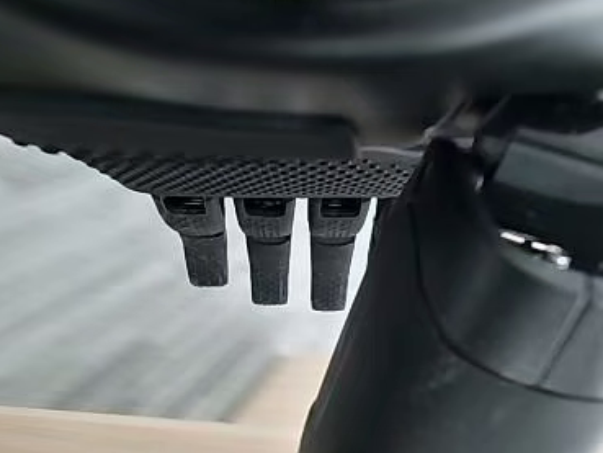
depth of pixel column 129, row 172
Report lengths in cm. Number only.
8.9
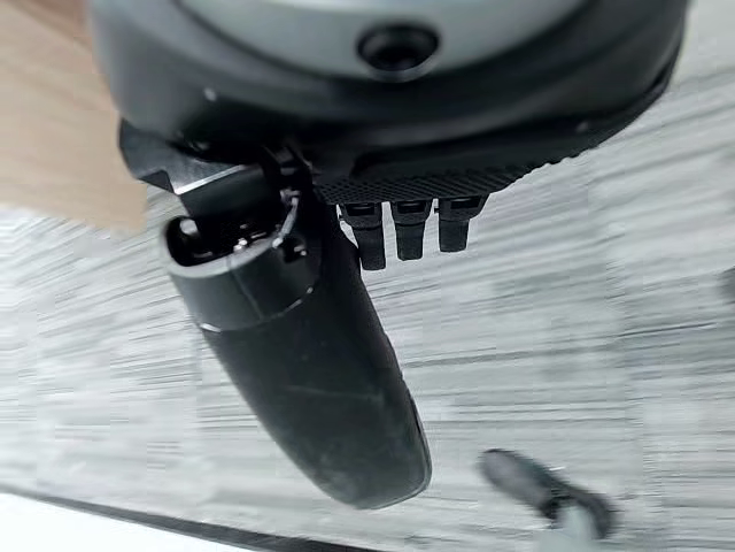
depth of pixel column 716, row 401
Report lengths in cm. Number only.
44.6
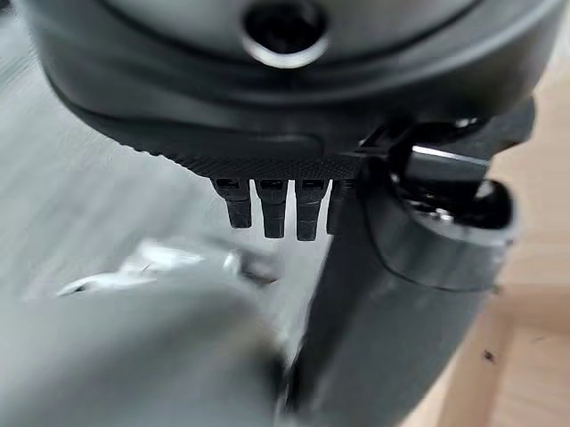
depth of pixel column 436, row 335
Report lengths in cm. Number only.
6.5
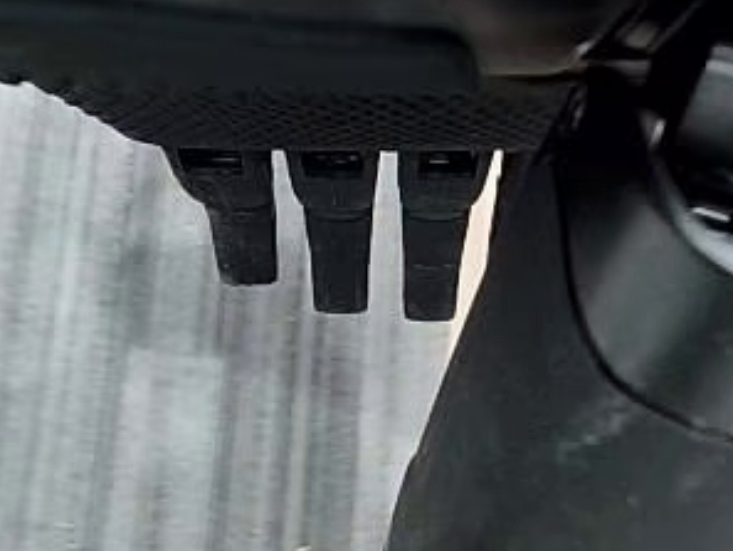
depth of pixel column 391, row 364
Report lengths in cm. Number only.
66.1
